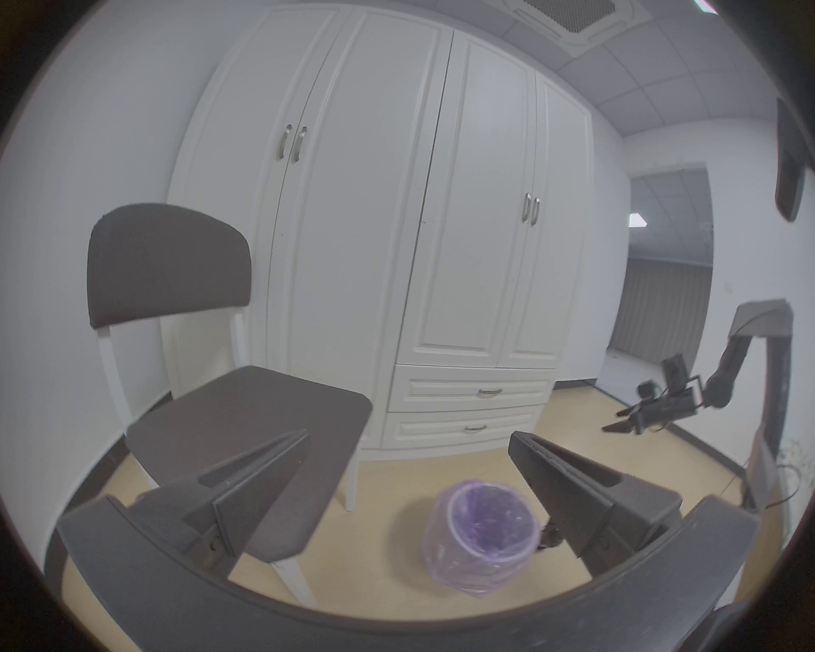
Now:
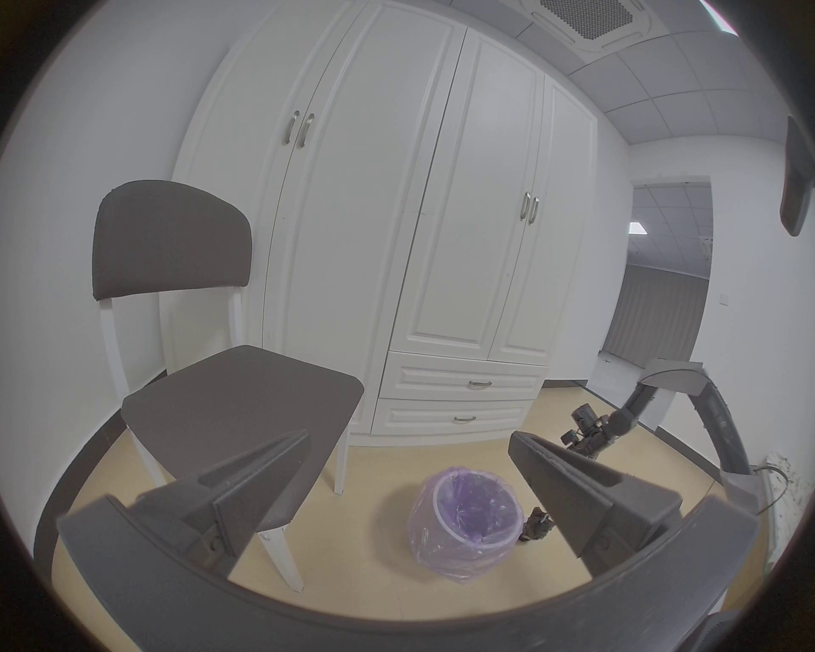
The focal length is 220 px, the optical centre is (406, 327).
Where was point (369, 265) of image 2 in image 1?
[371, 279]
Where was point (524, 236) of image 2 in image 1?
[527, 239]
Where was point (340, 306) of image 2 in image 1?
[343, 321]
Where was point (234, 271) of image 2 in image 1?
[233, 292]
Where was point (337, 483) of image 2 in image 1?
[349, 500]
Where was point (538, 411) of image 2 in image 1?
[549, 414]
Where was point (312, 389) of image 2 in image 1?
[319, 410]
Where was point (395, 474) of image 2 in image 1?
[408, 488]
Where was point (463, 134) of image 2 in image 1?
[459, 139]
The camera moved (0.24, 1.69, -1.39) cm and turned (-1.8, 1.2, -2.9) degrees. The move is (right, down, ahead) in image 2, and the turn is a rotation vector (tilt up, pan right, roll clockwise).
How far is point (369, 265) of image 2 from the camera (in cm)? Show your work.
Match in image 1: (371, 279)
Lens distortion: small
Corrected for the turn = (371, 279) rotated by (1.8, -1.2, 2.9) degrees = (369, 270)
Disparity in y = 270 - 265 = 5 px, too small to triangulate
Estimated depth ≈ 62.1 cm
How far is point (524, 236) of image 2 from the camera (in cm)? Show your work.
Match in image 1: (527, 239)
Lens distortion: too large to triangulate
Estimated depth ≈ 71.6 cm
